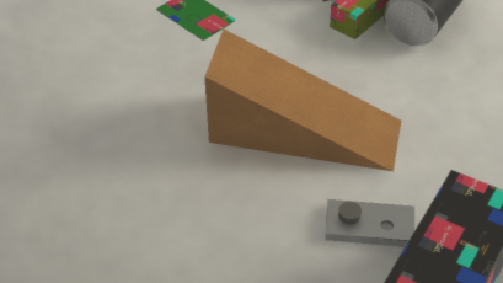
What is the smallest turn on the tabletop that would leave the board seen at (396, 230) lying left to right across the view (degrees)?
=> 7 deg.
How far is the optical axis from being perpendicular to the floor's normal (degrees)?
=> 46 deg.
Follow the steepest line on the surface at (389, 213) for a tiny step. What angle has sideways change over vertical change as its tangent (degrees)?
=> 90 deg.
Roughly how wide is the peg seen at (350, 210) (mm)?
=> 21 mm.
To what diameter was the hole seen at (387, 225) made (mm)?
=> 12 mm.
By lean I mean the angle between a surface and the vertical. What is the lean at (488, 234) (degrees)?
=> 90 deg.
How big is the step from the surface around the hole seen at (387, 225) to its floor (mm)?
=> 4 mm.
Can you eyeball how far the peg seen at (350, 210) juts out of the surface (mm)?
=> 8 mm.
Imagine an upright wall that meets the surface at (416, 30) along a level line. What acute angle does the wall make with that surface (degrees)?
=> 0 deg.
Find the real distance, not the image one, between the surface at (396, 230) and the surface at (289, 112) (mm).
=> 156 mm.
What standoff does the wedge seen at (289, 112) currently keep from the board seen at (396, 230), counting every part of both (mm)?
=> 51 mm.
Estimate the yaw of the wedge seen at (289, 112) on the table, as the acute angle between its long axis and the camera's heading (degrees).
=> 77 deg.
